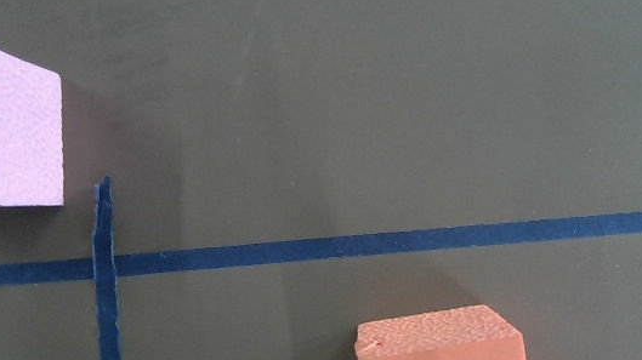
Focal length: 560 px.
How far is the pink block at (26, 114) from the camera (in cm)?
22.7
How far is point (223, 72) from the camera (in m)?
0.259
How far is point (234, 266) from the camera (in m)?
0.256
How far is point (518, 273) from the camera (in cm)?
26.0
